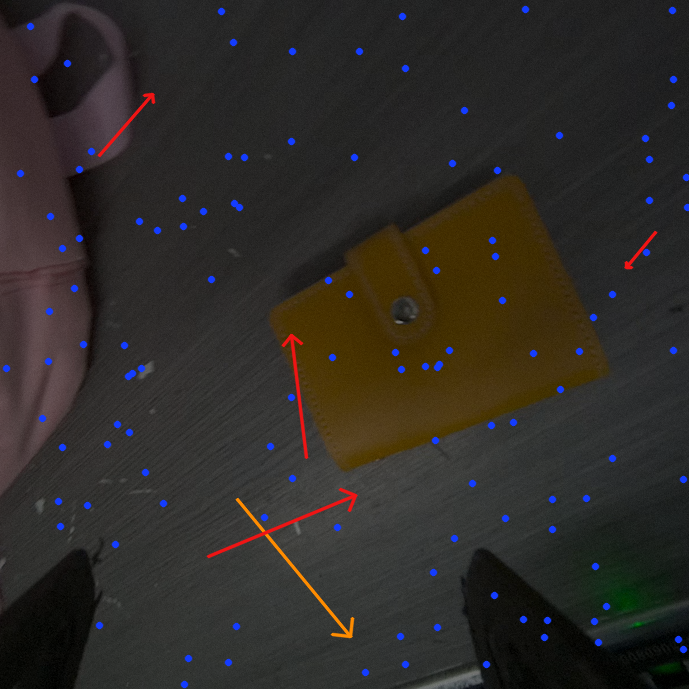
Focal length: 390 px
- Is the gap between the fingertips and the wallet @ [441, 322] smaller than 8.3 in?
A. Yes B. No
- A
